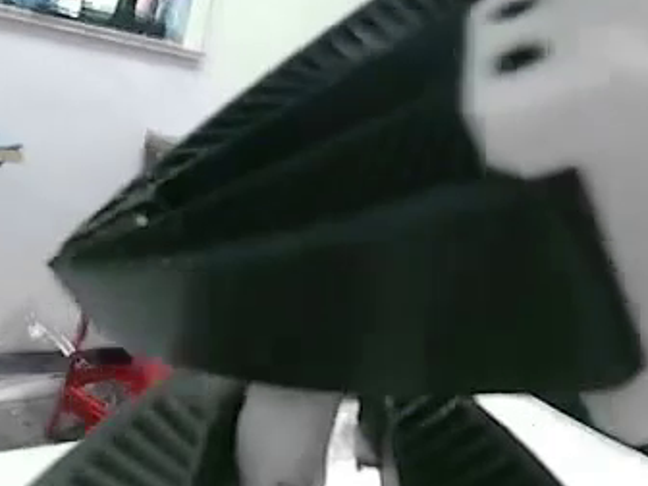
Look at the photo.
Comparing the spot at pixel (16, 238) and the spot at pixel (621, 78), the more distant object is the spot at pixel (16, 238).
Comparing the spot at pixel (596, 218) and the spot at pixel (226, 342), the more distant object is the spot at pixel (226, 342).
Comparing the spot at pixel (299, 251) and the spot at pixel (351, 53), the more distant object is the spot at pixel (351, 53).
The depth at the spot at pixel (81, 178) is 231.3 centimetres.
